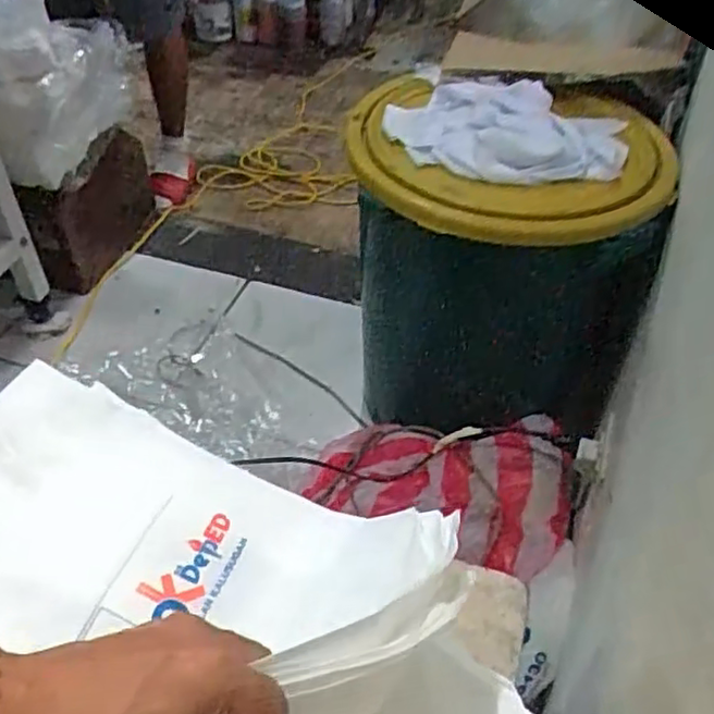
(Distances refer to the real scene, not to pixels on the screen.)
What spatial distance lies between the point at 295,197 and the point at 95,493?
4.659ft

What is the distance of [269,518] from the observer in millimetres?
546

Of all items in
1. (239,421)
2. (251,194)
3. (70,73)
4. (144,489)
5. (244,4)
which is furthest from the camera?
(244,4)

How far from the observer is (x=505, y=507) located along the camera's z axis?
40.36 inches

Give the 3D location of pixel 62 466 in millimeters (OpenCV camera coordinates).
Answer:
(-233, 86, 574)

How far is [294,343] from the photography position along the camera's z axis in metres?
1.49

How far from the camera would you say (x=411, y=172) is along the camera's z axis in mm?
940

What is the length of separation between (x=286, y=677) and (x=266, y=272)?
4.082 ft

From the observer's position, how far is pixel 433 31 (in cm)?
234.6

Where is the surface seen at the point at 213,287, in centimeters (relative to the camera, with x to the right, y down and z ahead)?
(-31.4, -15.2, 159.4)

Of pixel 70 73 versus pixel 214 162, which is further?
pixel 214 162

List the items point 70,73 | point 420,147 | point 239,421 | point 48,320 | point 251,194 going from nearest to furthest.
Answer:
point 420,147
point 239,421
point 70,73
point 48,320
point 251,194

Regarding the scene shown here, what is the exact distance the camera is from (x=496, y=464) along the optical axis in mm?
1058

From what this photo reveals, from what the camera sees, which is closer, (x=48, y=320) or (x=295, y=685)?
(x=295, y=685)

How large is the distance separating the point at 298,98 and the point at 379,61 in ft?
1.11

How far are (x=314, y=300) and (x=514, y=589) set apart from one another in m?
0.95

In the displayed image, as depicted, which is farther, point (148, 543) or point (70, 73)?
point (70, 73)

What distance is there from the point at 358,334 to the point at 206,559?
99.2 cm

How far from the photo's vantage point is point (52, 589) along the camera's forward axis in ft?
1.76

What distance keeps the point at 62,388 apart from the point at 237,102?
1889 millimetres

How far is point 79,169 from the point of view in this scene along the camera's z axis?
146.1 cm

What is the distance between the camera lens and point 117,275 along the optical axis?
1590 mm

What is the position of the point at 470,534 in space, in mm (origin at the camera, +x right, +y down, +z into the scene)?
(162, 254, 1036)
